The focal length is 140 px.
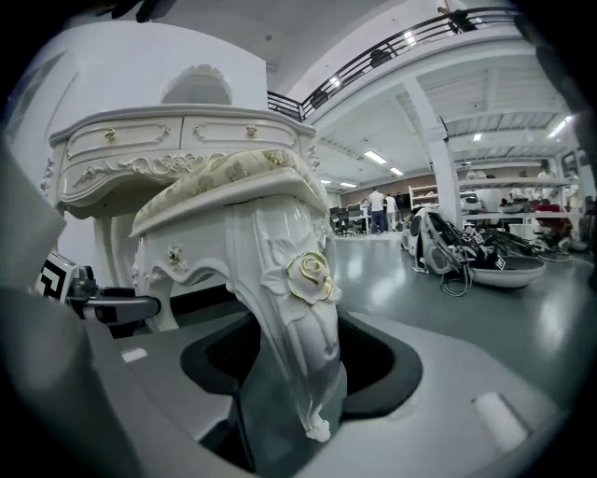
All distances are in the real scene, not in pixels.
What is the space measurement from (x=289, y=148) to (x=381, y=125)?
372.7cm

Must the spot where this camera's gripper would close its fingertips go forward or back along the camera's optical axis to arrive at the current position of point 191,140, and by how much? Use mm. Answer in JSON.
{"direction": "forward", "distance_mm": 170}

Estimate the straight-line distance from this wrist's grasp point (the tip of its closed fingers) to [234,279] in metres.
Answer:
0.055

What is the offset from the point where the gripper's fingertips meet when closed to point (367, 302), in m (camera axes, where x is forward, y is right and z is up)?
(0.452, 0.305, -0.203)

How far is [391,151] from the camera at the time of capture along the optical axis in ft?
11.925

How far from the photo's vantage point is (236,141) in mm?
339

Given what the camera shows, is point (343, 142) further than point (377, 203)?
No

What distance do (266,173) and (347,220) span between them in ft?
18.900

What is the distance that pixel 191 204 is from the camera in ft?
0.253

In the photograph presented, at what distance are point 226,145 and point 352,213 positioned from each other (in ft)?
19.295

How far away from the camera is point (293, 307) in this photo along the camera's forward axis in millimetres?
65

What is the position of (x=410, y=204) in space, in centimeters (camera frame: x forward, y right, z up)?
(491.1, 469.2, 161.1)

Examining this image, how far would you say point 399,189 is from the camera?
510.1 centimetres

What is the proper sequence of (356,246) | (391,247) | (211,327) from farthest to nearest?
(356,246) > (391,247) > (211,327)

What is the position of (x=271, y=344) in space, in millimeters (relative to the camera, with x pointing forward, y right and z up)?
(69, -15, -57)

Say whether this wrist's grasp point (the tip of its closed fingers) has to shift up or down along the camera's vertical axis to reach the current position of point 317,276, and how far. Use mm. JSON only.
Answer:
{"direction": "up", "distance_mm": 36}

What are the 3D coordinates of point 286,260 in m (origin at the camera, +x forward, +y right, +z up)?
(0.069, -0.006, -0.008)

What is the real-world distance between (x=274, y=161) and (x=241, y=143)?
0.399 m

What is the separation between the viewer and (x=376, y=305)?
514mm

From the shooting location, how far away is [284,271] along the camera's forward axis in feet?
0.222

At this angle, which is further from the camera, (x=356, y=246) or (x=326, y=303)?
(x=356, y=246)

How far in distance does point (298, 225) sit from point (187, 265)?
0.267ft

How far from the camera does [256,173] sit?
0.239 ft

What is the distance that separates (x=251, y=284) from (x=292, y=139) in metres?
0.523

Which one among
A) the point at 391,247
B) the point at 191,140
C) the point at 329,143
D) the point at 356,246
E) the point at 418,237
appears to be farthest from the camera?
the point at 329,143

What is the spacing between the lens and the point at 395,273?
801mm

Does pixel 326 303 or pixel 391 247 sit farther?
pixel 391 247
